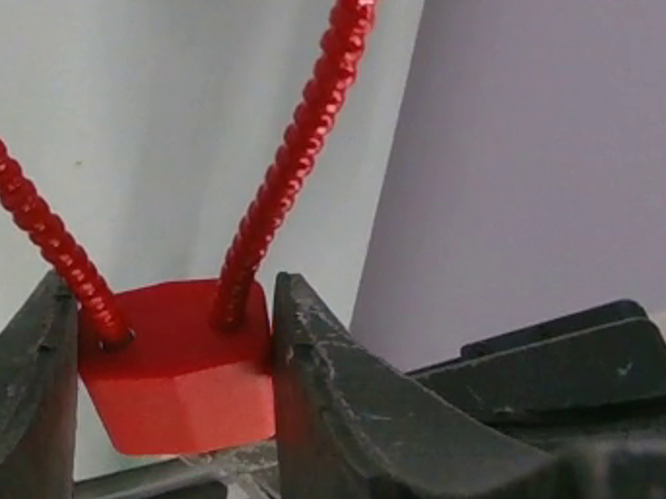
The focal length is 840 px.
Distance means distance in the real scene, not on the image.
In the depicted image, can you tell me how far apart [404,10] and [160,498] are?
452 millimetres

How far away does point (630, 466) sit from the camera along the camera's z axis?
1.55 inches

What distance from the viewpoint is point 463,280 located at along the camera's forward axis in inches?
31.49

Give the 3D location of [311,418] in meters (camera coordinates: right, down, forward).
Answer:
(-0.003, 0.020, 0.104)

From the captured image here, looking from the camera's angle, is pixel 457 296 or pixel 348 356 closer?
pixel 348 356

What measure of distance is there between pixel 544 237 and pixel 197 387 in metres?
0.658

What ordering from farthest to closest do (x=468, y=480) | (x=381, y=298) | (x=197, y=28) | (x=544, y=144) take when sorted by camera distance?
(x=381, y=298)
(x=544, y=144)
(x=197, y=28)
(x=468, y=480)

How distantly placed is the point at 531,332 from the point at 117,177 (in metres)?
0.338

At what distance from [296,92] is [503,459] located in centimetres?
58.3

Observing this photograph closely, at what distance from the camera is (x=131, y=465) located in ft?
1.965

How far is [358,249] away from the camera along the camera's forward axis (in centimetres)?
78.0

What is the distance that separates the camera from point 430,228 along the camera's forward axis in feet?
2.680

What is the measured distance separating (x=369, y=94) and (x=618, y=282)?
0.255 m

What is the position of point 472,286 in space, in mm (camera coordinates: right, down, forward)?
(123, 32, 796)

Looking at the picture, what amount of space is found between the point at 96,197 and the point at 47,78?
0.278ft

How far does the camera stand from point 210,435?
0.148m

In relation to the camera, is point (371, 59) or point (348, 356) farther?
point (371, 59)

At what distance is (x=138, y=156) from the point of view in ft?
1.712

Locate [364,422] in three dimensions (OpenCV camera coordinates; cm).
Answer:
(0.3, 1.7, 8.6)

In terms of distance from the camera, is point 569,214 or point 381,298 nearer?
point 569,214

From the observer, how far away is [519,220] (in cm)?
77.4

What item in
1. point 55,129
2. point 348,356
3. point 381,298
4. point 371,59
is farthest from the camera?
point 381,298

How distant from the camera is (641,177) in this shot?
2.374 feet
